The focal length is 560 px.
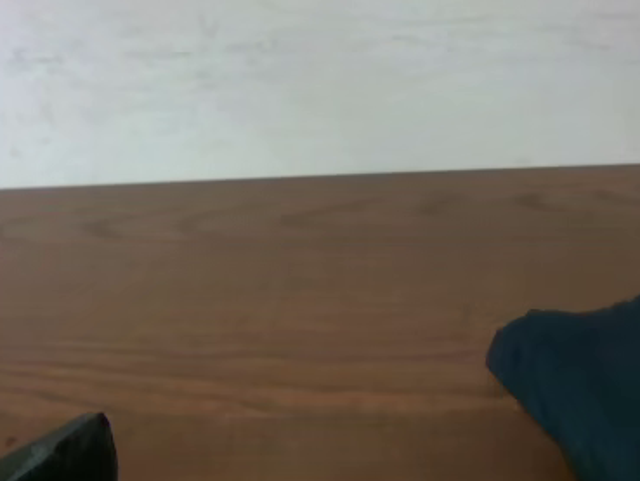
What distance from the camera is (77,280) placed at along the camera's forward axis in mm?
497

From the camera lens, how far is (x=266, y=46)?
0.565 meters

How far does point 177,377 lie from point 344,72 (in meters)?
0.340

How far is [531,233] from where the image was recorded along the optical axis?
0.467 m

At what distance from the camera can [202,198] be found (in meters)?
0.608

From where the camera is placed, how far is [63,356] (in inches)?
16.08

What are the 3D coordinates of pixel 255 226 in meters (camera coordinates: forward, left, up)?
(0.542, 0.058, 0.013)

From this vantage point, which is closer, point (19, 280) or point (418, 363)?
point (418, 363)

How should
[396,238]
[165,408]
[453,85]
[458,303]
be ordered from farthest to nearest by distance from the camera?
[453,85]
[396,238]
[458,303]
[165,408]

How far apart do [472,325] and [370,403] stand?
0.316ft

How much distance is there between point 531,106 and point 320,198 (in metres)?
0.233

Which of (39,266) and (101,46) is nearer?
(39,266)

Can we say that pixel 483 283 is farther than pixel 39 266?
No

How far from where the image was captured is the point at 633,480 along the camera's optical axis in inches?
9.43

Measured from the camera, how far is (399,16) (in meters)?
0.531

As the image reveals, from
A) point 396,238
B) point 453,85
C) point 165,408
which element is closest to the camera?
point 165,408

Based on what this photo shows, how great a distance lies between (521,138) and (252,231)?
0.289m

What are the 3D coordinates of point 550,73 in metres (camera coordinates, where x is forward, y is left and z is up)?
(0.530, -0.227, 0.163)

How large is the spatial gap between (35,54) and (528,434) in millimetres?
591

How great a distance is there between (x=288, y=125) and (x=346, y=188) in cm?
8.9

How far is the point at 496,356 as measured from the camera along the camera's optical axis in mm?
331

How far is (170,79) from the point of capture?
1.967 ft

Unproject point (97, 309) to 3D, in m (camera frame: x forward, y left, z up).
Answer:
(0.453, 0.168, -0.053)
